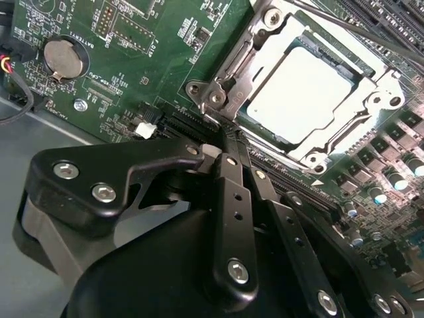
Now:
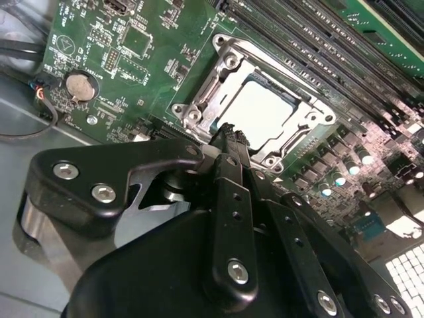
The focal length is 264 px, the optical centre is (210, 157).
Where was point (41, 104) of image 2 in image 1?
[13, 84]
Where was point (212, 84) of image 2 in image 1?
[244, 52]
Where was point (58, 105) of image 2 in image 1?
[36, 85]
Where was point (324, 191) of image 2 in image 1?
[377, 197]
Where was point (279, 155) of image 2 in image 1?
[325, 151]
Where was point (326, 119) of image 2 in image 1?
[392, 103]
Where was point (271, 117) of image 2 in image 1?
[321, 99]
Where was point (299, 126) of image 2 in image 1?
[355, 112]
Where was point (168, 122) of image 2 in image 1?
[181, 107]
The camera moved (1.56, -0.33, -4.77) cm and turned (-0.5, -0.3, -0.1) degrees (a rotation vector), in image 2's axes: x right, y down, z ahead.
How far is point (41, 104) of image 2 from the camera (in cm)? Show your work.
Match in image 1: (13, 84)
Lens distortion: small
Corrected for the turn = (13, 84) rotated by (0.5, 0.3, 0.1) degrees = (15, 81)
Parallax in x = 15 - 41 = -26 px
Pixels from centre = 15 - 210 = -195 px
Depth = (focal length * move right - pixels from centre * move ahead) / parallax = (264 * 1.56 - (-195) * (-4.77)) / (-26) = (411.84 - 930.15) / (-26) = -518.31 / (-26) = 19.9 cm
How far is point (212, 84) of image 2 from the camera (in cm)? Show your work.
Match in image 1: (244, 52)
Lens distortion: small
Corrected for the turn = (244, 52) rotated by (0.5, 0.3, 0.1) degrees = (246, 49)
Parallax in y = 49 - 84 = -35 px
Pixels from centre = 49 - 157 = -108 px
Depth = (focal length * move down - pixels from centre * move ahead) / parallax = (264 * (-0.33) - (-108) * (-4.77)) / (-35) = (-87.12 - 515.16) / (-35) = -602.28 / (-35) = 17.2 cm
